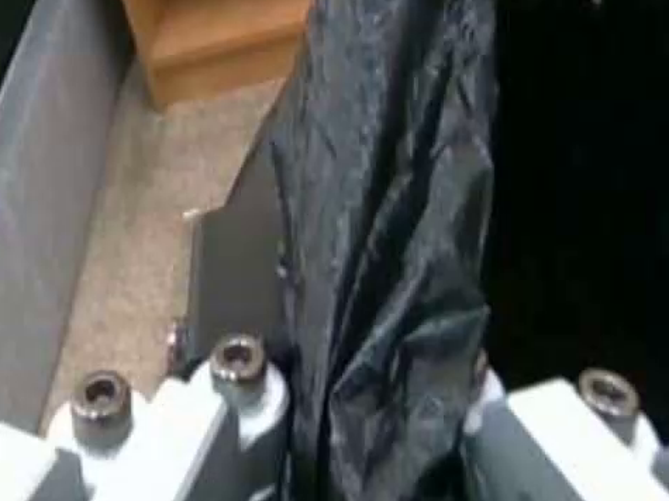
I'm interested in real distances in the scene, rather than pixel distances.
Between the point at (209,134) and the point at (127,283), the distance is 22.3 cm.
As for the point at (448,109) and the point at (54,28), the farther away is the point at (54,28).
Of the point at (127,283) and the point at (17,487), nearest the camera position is the point at (17,487).
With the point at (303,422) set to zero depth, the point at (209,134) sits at 85.5 cm.
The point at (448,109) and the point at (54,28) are 83.9 cm apart.
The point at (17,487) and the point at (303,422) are 3.8 cm apart.
